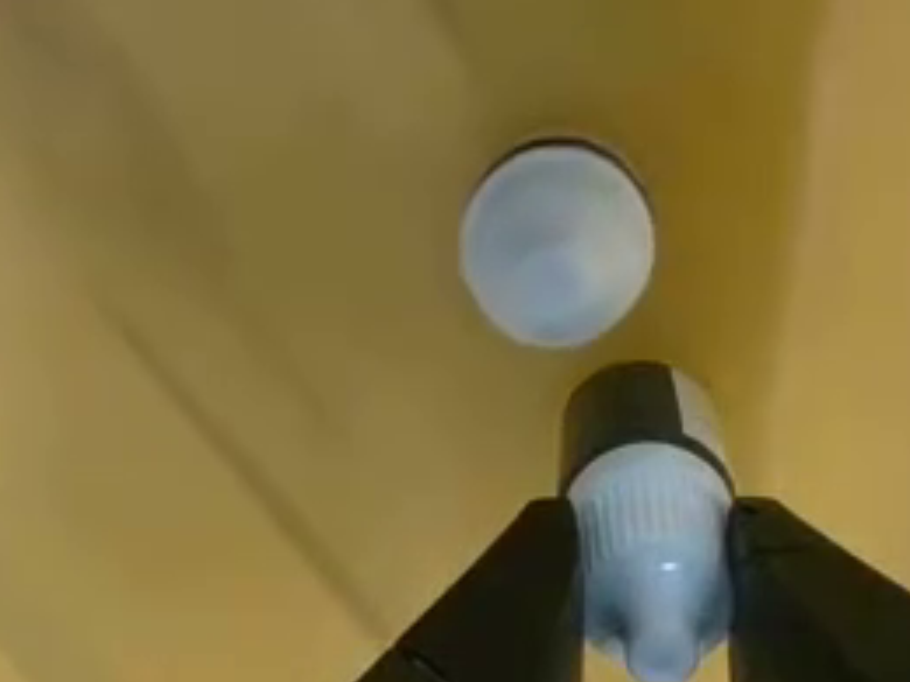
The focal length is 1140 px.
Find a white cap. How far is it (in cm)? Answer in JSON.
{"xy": [558, 229], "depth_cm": 10.3}
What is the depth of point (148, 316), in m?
0.141
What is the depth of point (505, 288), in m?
0.105
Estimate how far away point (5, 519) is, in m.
0.149
